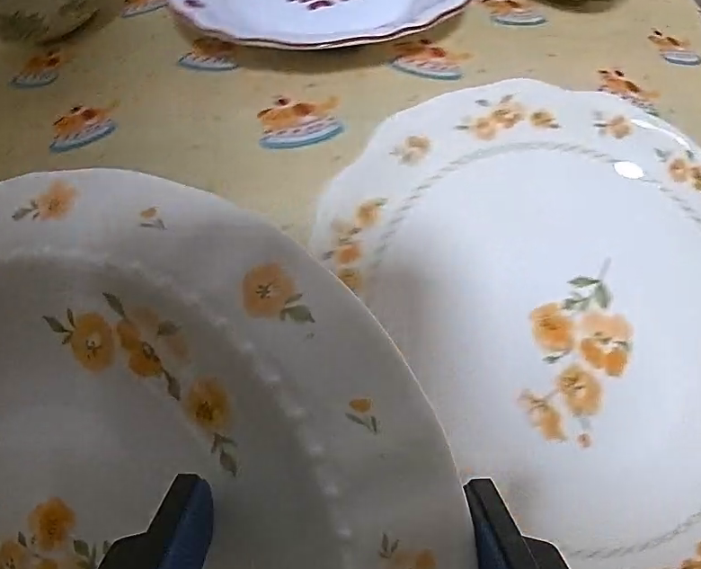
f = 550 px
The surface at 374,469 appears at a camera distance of 10.1 centimeters.
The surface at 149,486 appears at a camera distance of 12.2 centimeters.
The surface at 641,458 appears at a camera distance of 17.9 centimeters.
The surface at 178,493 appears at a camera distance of 10.1 centimeters.
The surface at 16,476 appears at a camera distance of 12.1 centimeters.
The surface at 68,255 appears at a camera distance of 11.9 centimeters.
